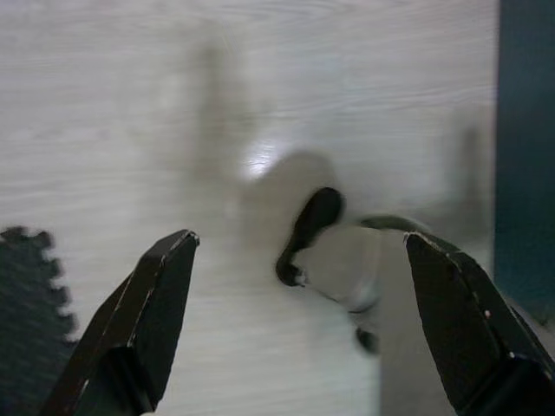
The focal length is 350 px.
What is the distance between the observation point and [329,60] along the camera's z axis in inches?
22.15

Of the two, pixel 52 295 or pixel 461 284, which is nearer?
pixel 461 284

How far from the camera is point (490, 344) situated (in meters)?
0.069

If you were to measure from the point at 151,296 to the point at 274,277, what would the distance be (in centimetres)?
54.4

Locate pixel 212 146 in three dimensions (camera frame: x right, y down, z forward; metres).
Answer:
(-0.108, -0.097, 0.562)

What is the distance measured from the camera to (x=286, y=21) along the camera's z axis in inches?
21.44

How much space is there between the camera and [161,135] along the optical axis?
0.551 meters

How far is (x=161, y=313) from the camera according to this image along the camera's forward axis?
0.079 metres

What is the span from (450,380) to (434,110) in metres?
0.602

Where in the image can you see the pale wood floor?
(173,86)

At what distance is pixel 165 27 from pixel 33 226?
1.221ft

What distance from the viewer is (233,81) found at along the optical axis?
1.808 ft

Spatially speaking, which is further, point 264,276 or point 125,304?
point 264,276

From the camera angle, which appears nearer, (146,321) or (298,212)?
(146,321)

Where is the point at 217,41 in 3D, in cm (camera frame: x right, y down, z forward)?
(-9.6, -25.5, 53.9)

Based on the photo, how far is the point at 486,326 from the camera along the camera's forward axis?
7.1 centimetres

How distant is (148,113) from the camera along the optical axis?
1.787 ft

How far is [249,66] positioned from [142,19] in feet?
0.559
